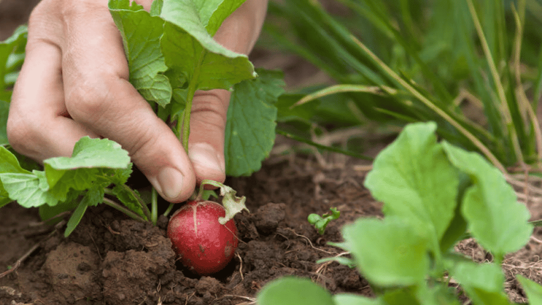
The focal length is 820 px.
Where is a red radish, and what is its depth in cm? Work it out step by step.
Location: (203, 236)
Opposite edges: (186, 202), (219, 270)
Span in pixels = sqrt((219 - 186)^2 + (270 - 202)^2) = 76 px
Actual span ≈ 2.8 cm
Depth = focal length * actual span / span in pixels = 820 * 2.8 / 76 = 30.2 cm
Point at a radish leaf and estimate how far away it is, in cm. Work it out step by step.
Location: (490, 204)
Opposite edges: (444, 142), (516, 250)
Span in pixels = sqrt((516 - 444)^2 + (250 - 142)^2) = 130 px
Actual span ≈ 3.7 cm
Depth = focal length * actual span / span in pixels = 820 * 3.7 / 130 = 23.3 cm
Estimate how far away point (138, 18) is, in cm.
29.1
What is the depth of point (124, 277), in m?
0.293
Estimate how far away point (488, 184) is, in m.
0.230
